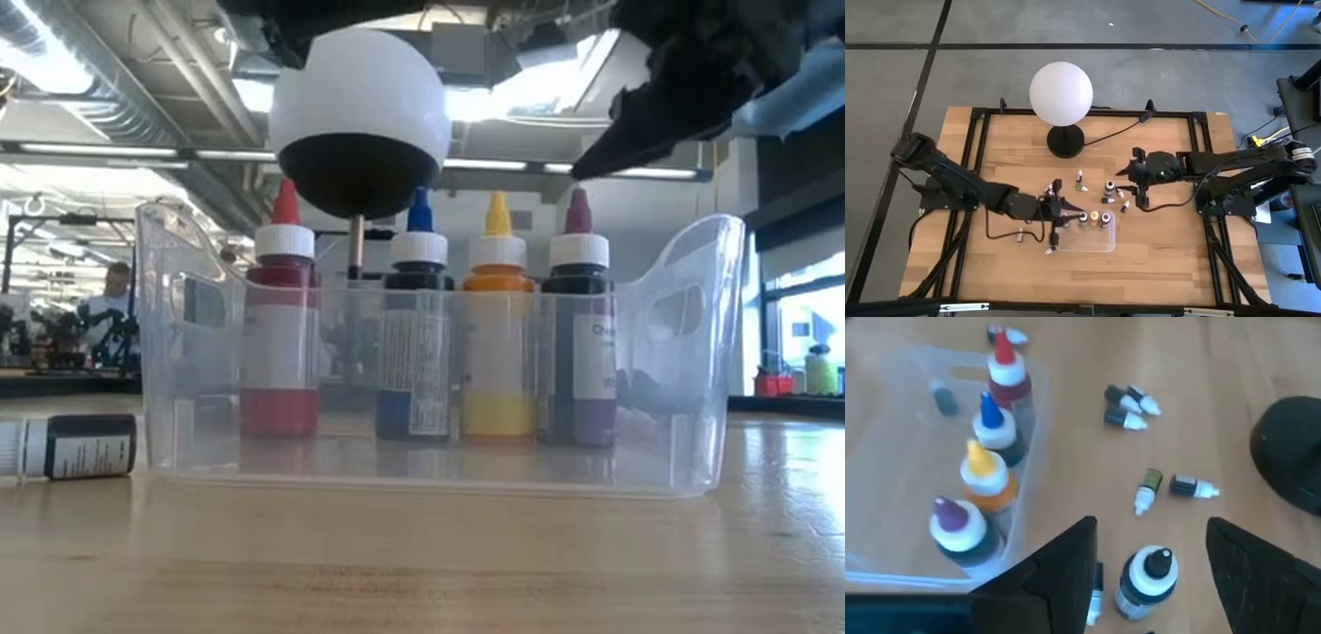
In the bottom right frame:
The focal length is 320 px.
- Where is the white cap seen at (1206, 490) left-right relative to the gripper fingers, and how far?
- 7.3 cm to the right
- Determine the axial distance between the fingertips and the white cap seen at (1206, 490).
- 19.5 cm
